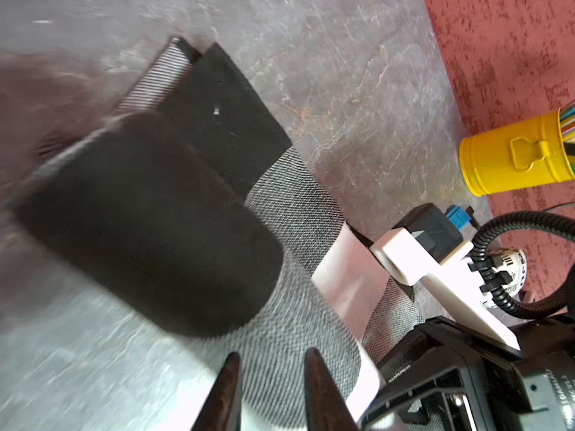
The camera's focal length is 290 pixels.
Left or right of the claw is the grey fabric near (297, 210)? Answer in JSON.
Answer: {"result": "right"}
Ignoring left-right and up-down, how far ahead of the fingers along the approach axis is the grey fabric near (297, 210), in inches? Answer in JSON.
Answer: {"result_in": 5.5}
